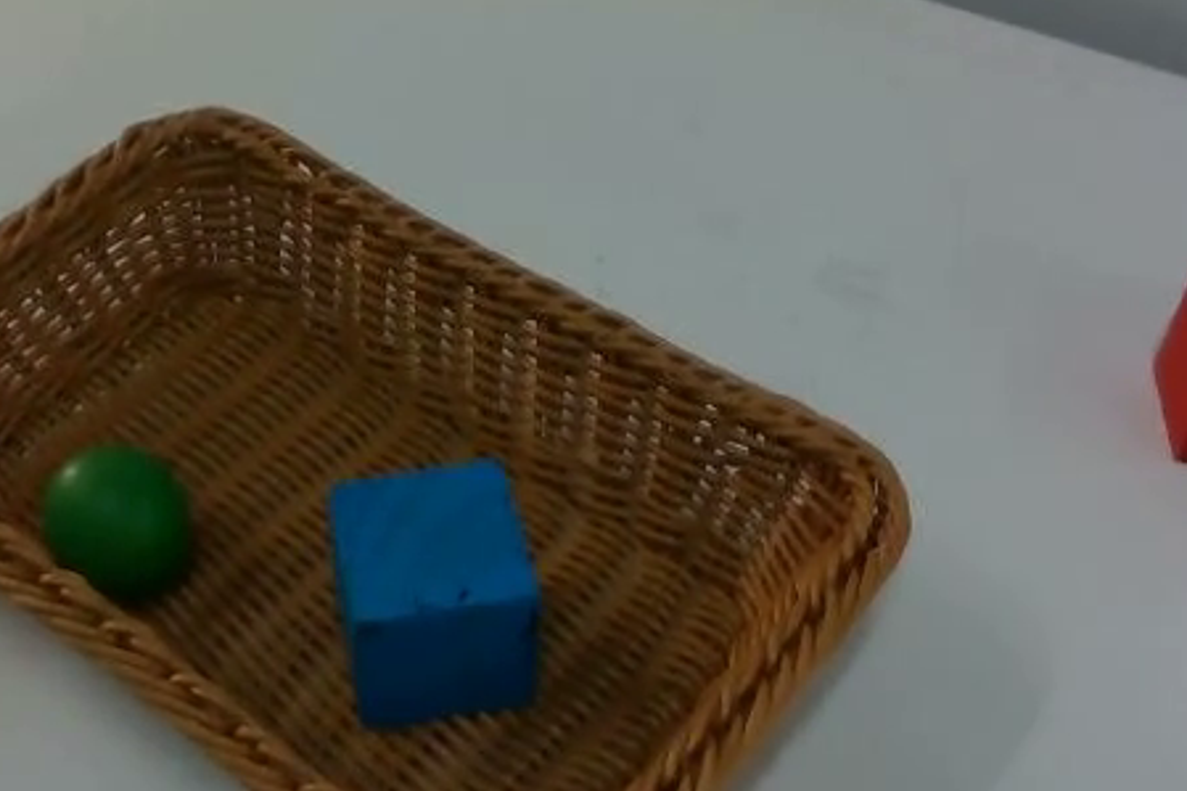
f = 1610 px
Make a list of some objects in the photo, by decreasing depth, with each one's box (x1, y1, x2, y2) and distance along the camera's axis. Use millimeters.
green ball: [42, 444, 193, 603]; 464 mm
blue cube: [330, 460, 539, 728]; 423 mm

